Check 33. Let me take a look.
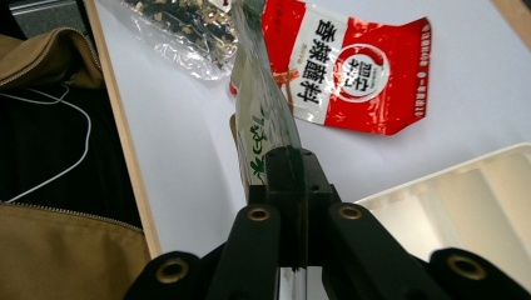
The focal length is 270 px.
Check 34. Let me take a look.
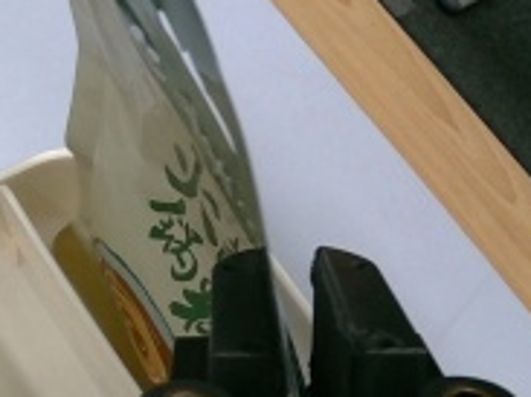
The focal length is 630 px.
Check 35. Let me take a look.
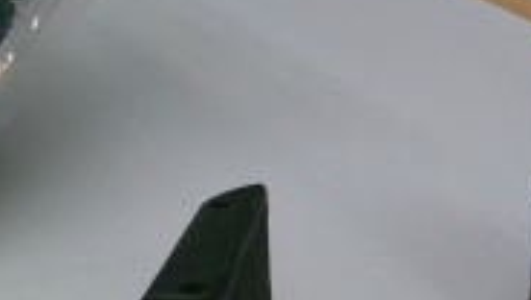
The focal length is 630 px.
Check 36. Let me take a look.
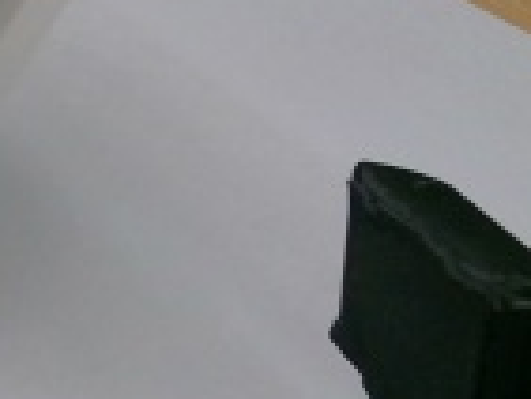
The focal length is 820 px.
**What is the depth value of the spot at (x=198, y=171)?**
Approx. 359 millimetres.

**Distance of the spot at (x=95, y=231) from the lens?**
Approx. 325 millimetres.

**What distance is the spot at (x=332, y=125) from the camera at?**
Approx. 395 millimetres.

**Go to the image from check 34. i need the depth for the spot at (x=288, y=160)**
Approx. 295 millimetres.

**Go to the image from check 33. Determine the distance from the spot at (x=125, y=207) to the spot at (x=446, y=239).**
Approx. 335 millimetres.

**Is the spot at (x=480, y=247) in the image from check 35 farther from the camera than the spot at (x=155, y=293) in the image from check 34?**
Yep.

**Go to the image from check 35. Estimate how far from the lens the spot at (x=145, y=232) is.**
Approx. 315 millimetres.

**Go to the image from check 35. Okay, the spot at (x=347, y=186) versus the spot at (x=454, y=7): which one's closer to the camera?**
The spot at (x=347, y=186).

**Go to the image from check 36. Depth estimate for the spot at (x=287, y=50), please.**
Approx. 435 millimetres.

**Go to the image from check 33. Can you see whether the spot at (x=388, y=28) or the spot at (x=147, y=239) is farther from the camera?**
The spot at (x=388, y=28).

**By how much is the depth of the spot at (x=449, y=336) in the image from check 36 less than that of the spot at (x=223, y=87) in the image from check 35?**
326 millimetres.

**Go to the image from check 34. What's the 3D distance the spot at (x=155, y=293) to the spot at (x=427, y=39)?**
Approx. 1271 millimetres.

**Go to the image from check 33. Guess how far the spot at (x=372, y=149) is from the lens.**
Approx. 300 millimetres.

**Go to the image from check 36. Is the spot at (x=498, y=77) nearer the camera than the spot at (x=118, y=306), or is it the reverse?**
The spot at (x=118, y=306).

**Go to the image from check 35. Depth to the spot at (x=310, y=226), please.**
Approx. 311 millimetres.

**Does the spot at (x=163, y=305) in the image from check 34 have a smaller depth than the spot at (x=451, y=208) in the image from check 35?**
Yep.

